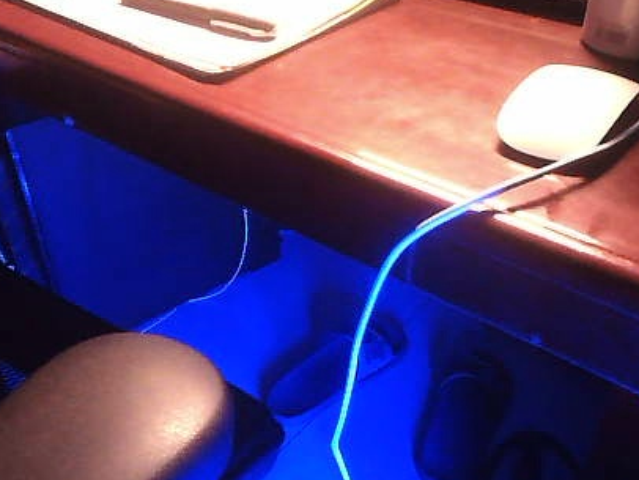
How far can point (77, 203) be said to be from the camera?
3.766 feet

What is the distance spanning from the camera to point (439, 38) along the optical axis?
20.13 inches

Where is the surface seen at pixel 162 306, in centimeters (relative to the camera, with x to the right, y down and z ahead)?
(-29.7, 12.5, 137.2)

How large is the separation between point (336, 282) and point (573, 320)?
111.4 cm

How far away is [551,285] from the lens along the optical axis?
33.0 cm

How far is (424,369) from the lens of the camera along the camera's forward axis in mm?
1296

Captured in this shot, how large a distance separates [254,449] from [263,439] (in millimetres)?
13

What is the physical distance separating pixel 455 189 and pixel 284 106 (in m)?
0.127

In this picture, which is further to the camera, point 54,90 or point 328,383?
point 328,383

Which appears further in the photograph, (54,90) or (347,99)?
(54,90)

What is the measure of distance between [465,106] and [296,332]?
0.948m

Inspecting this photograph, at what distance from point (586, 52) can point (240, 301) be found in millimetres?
1009

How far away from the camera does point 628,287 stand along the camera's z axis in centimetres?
30.7

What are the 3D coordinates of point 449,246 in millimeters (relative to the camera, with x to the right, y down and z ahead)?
(66, 3, 359)

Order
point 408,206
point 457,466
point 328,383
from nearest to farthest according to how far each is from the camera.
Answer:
point 408,206 < point 457,466 < point 328,383

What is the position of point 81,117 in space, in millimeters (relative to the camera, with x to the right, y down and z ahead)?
(-170, -88, 515)

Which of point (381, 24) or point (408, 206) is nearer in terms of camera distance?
point (408, 206)

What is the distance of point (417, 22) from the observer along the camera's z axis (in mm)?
533

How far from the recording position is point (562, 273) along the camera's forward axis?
324mm

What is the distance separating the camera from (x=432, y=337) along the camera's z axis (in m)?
1.356

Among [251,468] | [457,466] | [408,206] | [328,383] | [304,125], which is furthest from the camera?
[328,383]

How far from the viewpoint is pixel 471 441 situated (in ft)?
3.721
